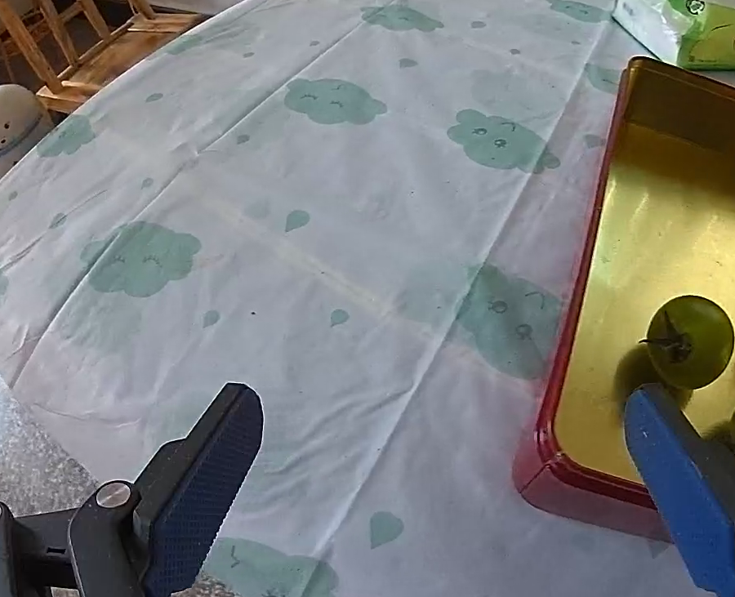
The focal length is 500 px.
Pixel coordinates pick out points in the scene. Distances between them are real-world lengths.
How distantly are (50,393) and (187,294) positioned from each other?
85mm

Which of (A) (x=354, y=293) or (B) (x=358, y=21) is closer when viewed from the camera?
(A) (x=354, y=293)

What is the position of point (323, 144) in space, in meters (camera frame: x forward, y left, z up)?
(0.270, 0.026, 0.084)

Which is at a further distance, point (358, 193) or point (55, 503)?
point (55, 503)

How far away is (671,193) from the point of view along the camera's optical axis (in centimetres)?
23.2

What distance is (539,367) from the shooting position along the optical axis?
0.189 meters

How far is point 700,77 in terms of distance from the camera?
0.712ft

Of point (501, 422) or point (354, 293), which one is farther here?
point (354, 293)

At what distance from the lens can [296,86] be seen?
0.305m

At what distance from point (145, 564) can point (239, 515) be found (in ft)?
0.364

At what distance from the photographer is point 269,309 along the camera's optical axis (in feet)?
0.701

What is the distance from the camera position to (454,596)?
5.76 inches

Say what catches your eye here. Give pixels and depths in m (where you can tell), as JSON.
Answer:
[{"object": "wooden stool", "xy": [55, 15], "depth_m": 0.903}, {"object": "tray", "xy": [733, 105], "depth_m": 0.217}, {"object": "white bear-shaped bin", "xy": [2, 118]}]

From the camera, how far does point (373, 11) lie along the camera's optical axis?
0.362m

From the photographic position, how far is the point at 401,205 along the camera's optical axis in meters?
0.241

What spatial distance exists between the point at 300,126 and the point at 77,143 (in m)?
0.163

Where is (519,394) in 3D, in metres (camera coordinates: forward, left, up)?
(0.184, -0.057, -0.037)

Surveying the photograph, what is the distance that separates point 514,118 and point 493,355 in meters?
0.155
